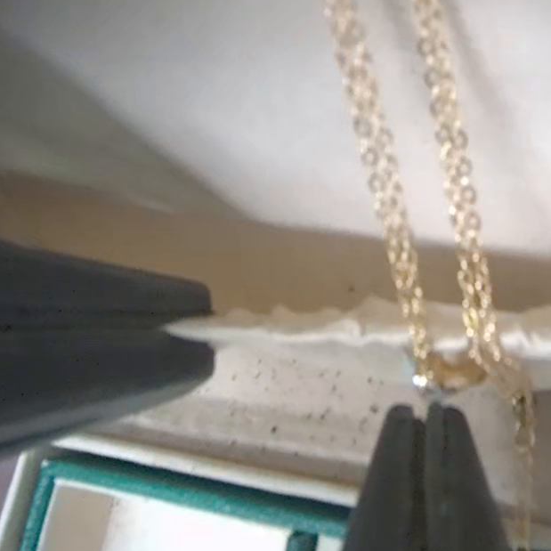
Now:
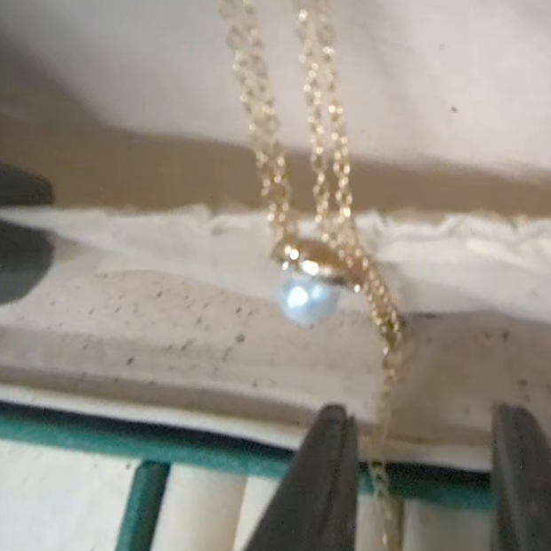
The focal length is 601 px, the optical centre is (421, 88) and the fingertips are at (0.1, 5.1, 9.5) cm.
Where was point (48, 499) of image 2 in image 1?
out of view
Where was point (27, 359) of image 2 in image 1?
[182, 424]
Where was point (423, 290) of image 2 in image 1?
out of view
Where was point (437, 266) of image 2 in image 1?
out of view
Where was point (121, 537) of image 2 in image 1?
out of view
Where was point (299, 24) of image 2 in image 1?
[432, 137]
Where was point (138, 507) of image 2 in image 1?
out of view
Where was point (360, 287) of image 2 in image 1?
[495, 372]
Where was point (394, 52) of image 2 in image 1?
[525, 156]
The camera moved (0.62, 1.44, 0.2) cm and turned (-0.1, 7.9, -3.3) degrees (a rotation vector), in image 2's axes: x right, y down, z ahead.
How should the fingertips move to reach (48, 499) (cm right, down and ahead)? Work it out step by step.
Match in image 1: out of view, so can't triangulate
Depth by eye ≈ 12.3 cm
Right of the camera ≈ -7.6 cm
Down from the camera ≈ 7.9 cm
Offset = (right, down, depth) - fingertips = (-7.6, 7.9, 12.3) - (0.1, 5.1, 9.5) = (-7.7, 2.8, 2.8) cm
Is that point where the fingertips would close? no
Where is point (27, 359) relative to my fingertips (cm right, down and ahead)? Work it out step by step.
Match in image 1: (182, 424)
Lens distortion: small, but non-square pixels can throw off triangulation
Depth by eye ≈ 12.8 cm
Right of the camera ≈ -8.4 cm
Down from the camera ≈ 5.4 cm
Offset = (right, down, depth) - fingertips = (-8.4, 5.4, 12.8) - (0.1, 5.1, 9.5) = (-8.5, 0.3, 3.3) cm
Is that point where the fingertips would close? no
